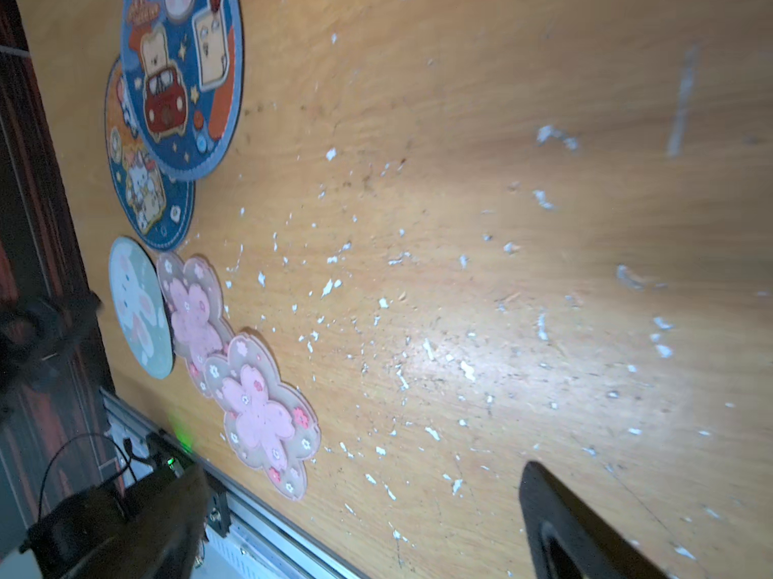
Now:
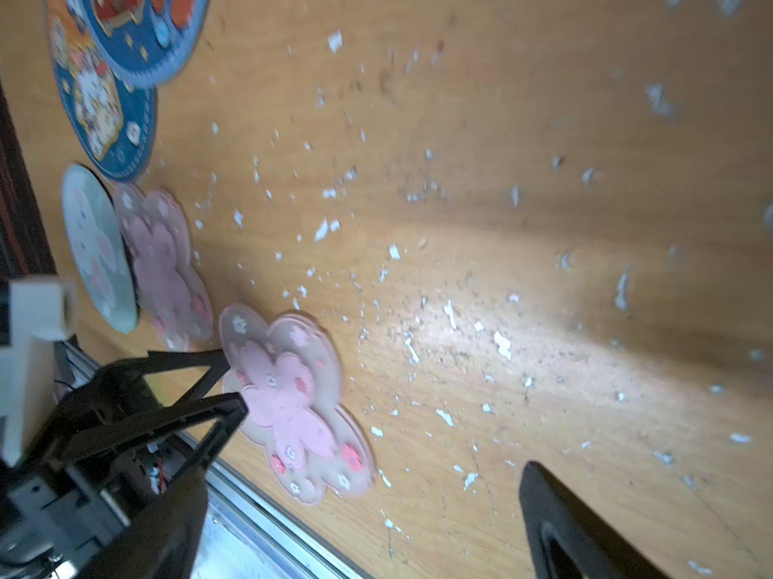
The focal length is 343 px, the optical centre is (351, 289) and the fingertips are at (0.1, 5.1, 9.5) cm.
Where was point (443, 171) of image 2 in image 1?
[413, 244]
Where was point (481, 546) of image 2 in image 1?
[472, 545]
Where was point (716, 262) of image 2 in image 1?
[595, 304]
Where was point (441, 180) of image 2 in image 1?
[411, 250]
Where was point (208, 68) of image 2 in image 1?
[236, 168]
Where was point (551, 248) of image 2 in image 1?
[491, 297]
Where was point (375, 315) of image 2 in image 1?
[372, 352]
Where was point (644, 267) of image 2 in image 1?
[552, 309]
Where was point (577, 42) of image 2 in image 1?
[489, 161]
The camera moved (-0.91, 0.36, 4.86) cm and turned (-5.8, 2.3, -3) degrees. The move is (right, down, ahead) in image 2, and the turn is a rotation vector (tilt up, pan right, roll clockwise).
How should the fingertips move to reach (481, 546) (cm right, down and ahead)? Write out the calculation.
Match in image 1: (472, 545)
Lens distortion: small
Corrected for the turn = (472, 545) rotated by (5.8, -2.3, 3) degrees = (438, 497)
Disparity in y = 497 - 546 = -49 px
Pixels from centre = 497 - 289 = 208 px
Depth = (focal length * move down - pixels from centre * move ahead) / disparity = (343 * 0.36 - 208 * 4.86) / (-49) = (123.48 - 1010.88) / (-49) = -887.4 / (-49) = 18.1 cm
Right of the camera ~ 6.8 cm
Down from the camera ~ 12.7 cm
Offset = (right, down, depth) - fingertips = (6.8, 12.7, 18.1) - (0.1, 5.1, 9.5) = (6.7, 7.6, 8.6) cm
Would the fingertips close on that exact spot? no
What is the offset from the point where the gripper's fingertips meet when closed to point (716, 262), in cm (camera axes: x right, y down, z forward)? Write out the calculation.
Match in image 1: (595, 304)
Lens distortion: small
Corrected for the turn = (595, 304) rotated by (5.8, -2.3, 3) degrees = (574, 281)
Disparity in x = 574 - 716 = -142 px
Pixels from centre = 574 - 351 = 223 px
Depth = (focal length * move right - pixels from centre * move ahead) / disparity = (343 * (-0.91) - 223 * 4.86) / (-142) = (-312.13 - 1083.78) / (-142) = -1395.91 / (-142) = 9.8 cm
Right of the camera = (x - centre x) * depth / focal length = (716 - 351) * 9.8 / 343 = 10.4 cm
Down from the camera = (y - centre y) * depth / focal length = (262 - 289) * 9.8 / 343 = -0.8 cm
Offset = (right, down, depth) - fingertips = (10.4, -0.8, 9.8) - (0.1, 5.1, 9.5) = (10.3, -5.9, 0.3) cm
Would the fingertips close on that exact spot? no
